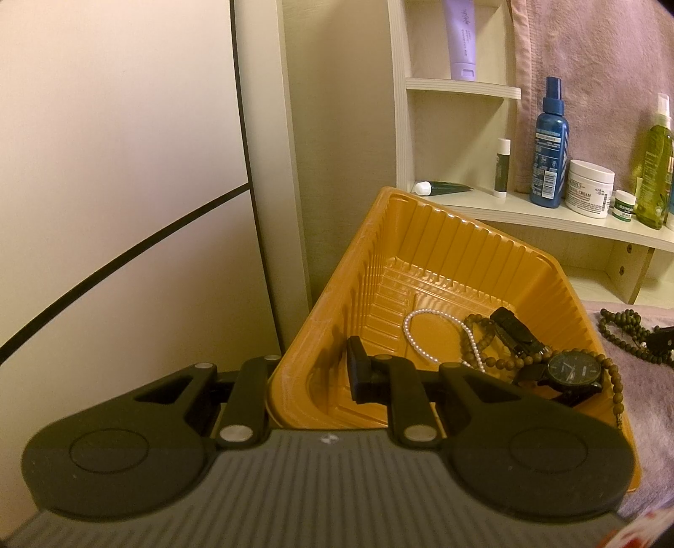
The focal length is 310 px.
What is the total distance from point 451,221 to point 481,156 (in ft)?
0.441

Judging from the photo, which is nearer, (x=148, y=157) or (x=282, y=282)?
(x=148, y=157)

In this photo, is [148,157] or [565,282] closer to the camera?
[565,282]

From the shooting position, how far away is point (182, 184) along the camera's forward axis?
0.313 metres

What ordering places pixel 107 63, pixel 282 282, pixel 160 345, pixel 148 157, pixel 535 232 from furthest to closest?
pixel 282 282 > pixel 535 232 > pixel 160 345 > pixel 148 157 > pixel 107 63

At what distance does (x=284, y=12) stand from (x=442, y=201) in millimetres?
333

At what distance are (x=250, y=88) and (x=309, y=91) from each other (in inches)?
3.17

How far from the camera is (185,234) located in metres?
0.331

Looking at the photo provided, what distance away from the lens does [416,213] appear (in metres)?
0.301

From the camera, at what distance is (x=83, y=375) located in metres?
0.214

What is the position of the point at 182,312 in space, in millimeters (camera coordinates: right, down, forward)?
(-174, 53, 340)

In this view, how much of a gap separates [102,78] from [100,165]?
0.081 metres

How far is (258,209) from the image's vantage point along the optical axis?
1.480ft

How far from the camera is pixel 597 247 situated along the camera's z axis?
1.120ft

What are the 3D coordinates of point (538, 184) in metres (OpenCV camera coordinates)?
(0.241, -0.096, 0.296)

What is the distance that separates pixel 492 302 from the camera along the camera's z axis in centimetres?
30.2

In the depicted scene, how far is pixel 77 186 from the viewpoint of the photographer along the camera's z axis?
0.194 metres
